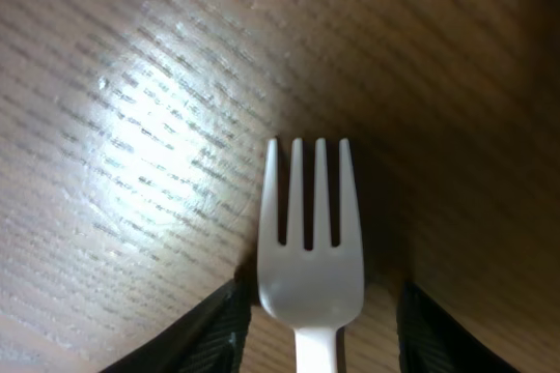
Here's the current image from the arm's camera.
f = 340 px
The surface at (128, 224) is 0 millimeters above the table.
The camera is 71 millimeters above the table.
